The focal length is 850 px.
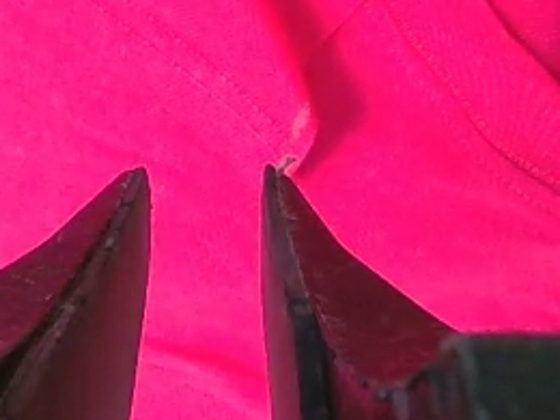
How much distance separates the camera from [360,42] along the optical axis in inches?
8.15

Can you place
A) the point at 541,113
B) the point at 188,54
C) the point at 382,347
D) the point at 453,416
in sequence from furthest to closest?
the point at 188,54 > the point at 541,113 > the point at 382,347 > the point at 453,416

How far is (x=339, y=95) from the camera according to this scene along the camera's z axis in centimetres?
21.7

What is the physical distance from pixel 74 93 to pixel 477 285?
0.414ft

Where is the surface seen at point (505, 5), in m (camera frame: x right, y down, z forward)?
(0.051, -0.047, 0.192)

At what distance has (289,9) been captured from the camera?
20.9 cm

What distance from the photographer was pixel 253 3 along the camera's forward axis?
0.210 meters

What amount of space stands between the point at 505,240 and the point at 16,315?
15.9 cm

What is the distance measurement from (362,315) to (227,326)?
0.186 m

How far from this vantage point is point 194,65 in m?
0.227

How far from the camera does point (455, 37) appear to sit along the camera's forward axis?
198 mm

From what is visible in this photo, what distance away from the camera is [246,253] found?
253 millimetres

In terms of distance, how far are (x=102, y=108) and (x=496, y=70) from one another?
11.4 centimetres

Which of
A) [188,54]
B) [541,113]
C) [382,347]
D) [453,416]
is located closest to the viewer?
[453,416]

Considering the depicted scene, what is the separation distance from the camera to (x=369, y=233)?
236 mm

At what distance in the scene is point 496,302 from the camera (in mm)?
233

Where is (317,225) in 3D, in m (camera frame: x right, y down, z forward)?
(0.005, 0.002, 0.118)

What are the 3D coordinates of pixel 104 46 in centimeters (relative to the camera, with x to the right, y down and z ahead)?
(-5.0, -4.6, 23.4)

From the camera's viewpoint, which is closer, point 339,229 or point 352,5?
point 352,5

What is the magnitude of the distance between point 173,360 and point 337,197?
0.089m

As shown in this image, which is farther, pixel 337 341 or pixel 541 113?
pixel 541 113

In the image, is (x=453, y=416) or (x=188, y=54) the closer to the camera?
(x=453, y=416)
